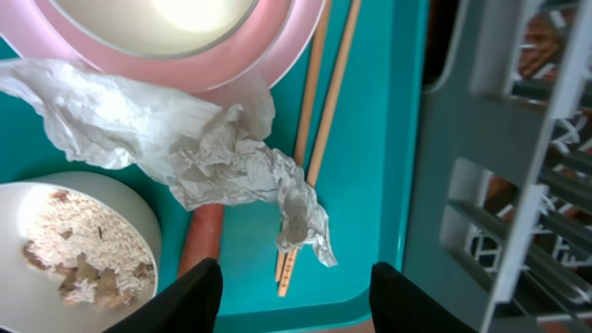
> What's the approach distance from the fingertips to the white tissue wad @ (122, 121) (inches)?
2.6 inches.
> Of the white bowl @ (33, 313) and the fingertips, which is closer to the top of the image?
The fingertips are nearer the top of the image than the white bowl @ (33, 313).
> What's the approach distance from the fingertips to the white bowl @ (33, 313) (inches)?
2.7 inches.
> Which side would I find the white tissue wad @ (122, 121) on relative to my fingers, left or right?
Going by the photo, left.
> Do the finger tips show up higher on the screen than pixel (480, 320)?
Yes.
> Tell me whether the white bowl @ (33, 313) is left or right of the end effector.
Hmm, left.
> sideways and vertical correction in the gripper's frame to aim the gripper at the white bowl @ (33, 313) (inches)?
The gripper should go 7.1 inches left and 4.2 inches down.
